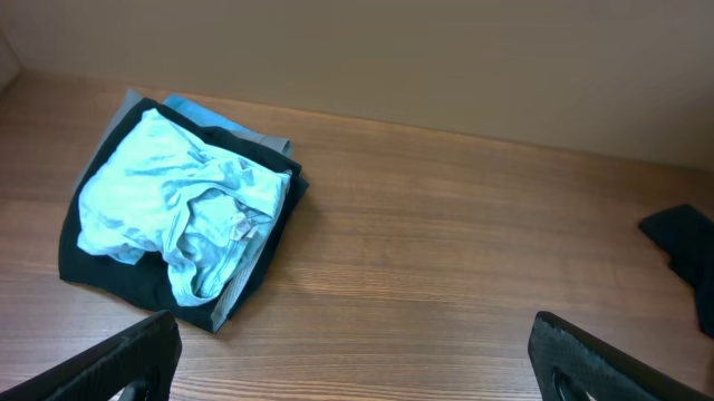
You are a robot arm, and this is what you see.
**Looking at the image, is the cloth at (180, 199) situated on the gripper's left or right? Return JSON.**
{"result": "left"}

**fingertips to the cloth at (180, 199), forward component along the gripper's pointing direction only, in cm? Return JSON.**
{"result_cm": 29}

